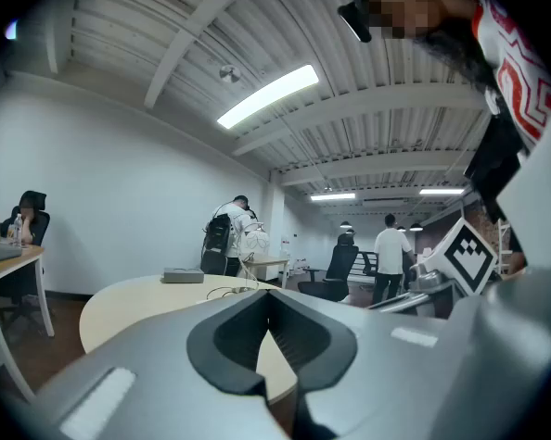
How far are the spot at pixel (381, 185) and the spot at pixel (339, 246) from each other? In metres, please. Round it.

3.1 m

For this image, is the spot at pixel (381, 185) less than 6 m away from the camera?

yes

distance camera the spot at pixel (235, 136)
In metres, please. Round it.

2.1 m

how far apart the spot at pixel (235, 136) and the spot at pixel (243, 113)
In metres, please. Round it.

1.0 m

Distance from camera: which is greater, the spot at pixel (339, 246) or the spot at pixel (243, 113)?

the spot at pixel (339, 246)

